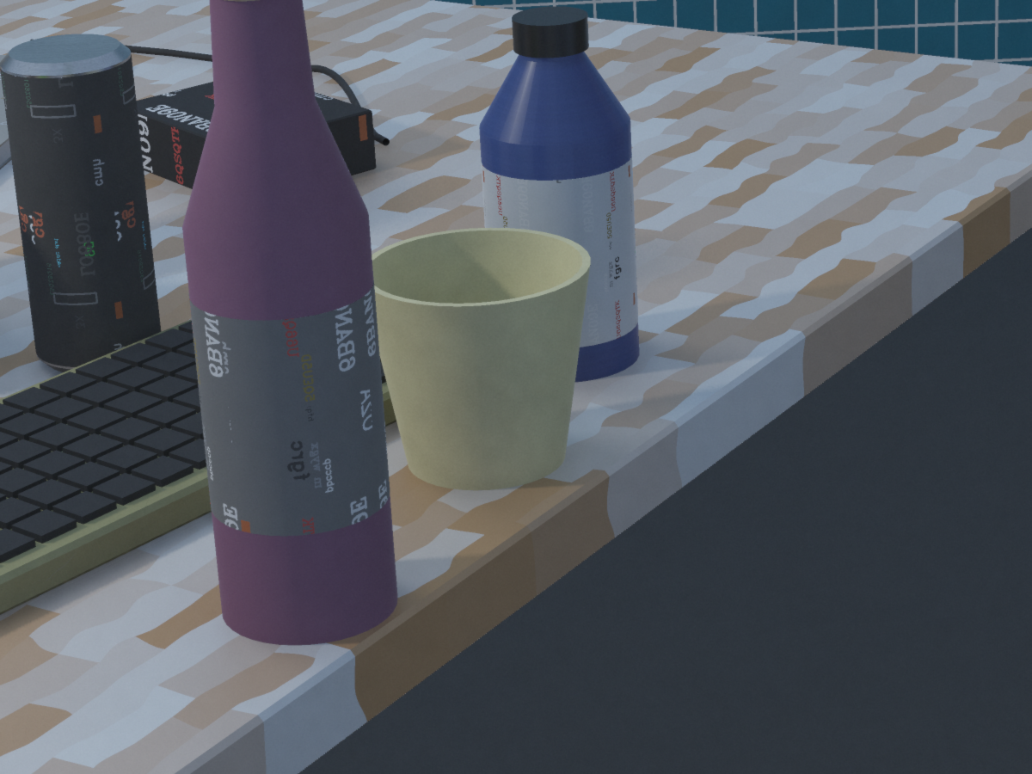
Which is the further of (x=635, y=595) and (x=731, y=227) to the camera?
(x=635, y=595)

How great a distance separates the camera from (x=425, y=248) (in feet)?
3.448

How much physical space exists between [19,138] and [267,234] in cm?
28.8

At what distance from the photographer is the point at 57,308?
1136 mm

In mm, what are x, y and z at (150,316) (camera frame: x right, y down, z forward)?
(-153, -29, 1153)

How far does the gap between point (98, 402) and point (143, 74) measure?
1.790 feet

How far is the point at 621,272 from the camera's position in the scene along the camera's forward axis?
3.631 ft

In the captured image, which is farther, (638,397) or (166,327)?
(166,327)

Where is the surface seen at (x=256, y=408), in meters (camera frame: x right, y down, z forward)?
(-0.083, 0.007, 0.880)

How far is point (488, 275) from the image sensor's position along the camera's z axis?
1058 millimetres

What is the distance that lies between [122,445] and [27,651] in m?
0.136

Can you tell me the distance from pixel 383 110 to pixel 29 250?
1.277 ft

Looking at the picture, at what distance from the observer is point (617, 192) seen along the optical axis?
109.4 centimetres

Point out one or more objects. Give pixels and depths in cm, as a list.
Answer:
- cup [482, 358]: 98.9 cm

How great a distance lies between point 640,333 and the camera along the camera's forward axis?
1.160m

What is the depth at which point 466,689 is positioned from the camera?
91.95 inches

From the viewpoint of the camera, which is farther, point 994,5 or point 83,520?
point 994,5

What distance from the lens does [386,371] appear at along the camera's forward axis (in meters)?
1.019
